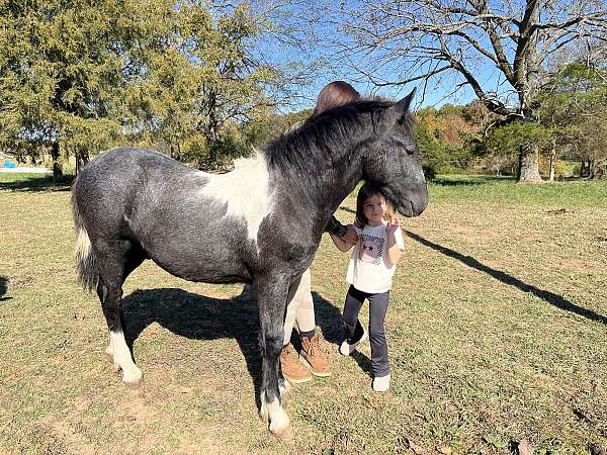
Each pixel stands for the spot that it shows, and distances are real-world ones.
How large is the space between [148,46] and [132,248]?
17731 millimetres

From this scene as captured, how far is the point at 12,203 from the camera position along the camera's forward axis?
1320cm

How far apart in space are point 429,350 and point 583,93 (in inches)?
731

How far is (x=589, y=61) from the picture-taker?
45.4ft

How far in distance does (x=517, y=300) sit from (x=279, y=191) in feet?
12.2

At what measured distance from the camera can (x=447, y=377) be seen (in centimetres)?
313

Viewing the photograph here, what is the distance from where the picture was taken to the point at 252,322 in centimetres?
417

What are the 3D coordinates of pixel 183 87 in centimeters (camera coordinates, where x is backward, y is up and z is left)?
(-1734, 613, 525)

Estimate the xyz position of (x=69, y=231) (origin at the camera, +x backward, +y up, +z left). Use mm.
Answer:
(-8844, -79, 5228)

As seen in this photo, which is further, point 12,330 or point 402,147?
point 12,330

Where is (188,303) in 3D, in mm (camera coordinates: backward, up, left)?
(-4656, -898, 1350)

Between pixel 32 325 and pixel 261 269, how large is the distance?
3042 mm

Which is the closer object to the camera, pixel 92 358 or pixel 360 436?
pixel 360 436

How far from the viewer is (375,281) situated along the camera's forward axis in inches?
118

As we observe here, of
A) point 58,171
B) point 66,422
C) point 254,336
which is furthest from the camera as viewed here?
point 58,171

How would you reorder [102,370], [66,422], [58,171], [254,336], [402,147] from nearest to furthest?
[402,147] < [66,422] < [102,370] < [254,336] < [58,171]

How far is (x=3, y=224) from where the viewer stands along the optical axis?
30.7 feet

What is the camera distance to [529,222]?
30.8 ft

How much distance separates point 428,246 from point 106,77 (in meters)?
15.2

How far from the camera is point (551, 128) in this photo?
17.1 m

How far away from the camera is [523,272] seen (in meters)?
5.80

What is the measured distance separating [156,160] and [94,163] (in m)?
0.46

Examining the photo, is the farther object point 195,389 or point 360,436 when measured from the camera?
point 195,389
